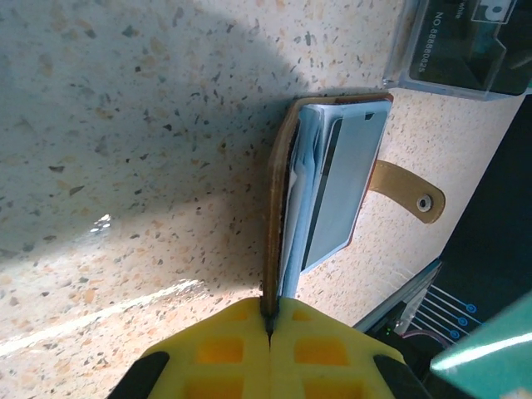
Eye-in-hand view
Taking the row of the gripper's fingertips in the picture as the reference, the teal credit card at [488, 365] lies below it.
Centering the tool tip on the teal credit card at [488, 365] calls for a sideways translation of 7.2 centimeters to the right.
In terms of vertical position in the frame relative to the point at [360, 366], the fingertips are further up.
